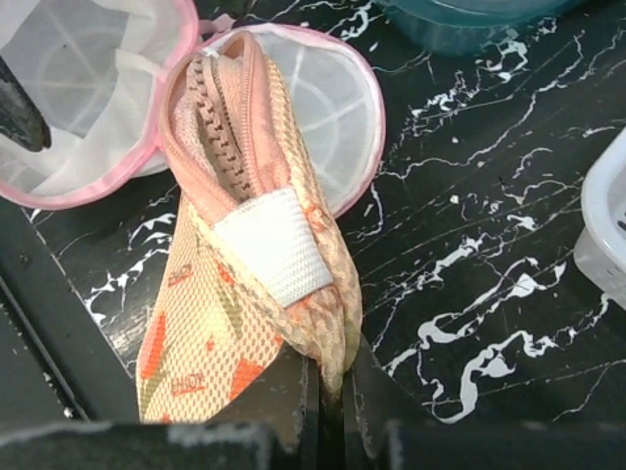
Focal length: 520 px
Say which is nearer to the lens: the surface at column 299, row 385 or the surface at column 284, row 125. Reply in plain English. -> the surface at column 299, row 385
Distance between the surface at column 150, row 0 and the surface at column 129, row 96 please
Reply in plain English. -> Best guess: 0.067 m.
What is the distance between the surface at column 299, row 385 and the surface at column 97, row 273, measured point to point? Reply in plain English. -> The distance is about 0.306 m.
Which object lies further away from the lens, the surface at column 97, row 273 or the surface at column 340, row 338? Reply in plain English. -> The farther one is the surface at column 97, row 273.
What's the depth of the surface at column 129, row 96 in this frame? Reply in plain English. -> Looks like 0.385 m.
